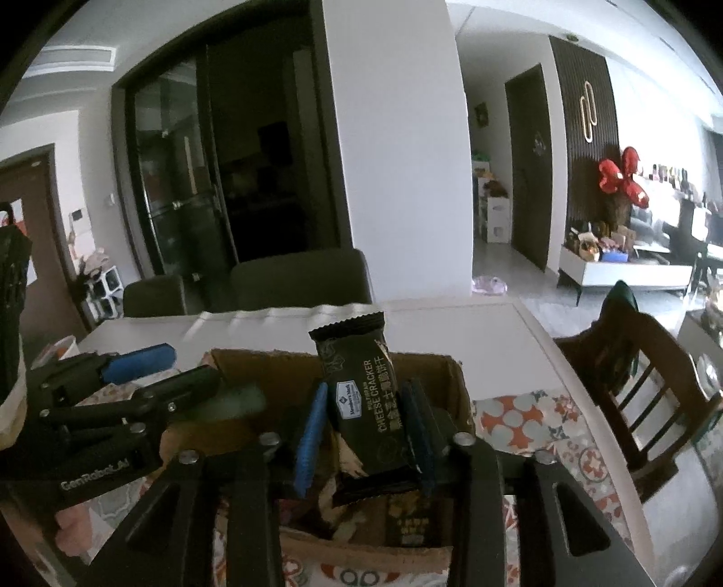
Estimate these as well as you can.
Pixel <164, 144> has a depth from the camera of 117.2 centimeters.
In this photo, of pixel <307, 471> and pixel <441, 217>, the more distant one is pixel <441, 217>.
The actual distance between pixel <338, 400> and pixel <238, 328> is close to 55.5 centimeters.
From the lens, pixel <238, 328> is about 59.6 centimeters away.
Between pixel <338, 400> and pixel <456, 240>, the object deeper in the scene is pixel <456, 240>.
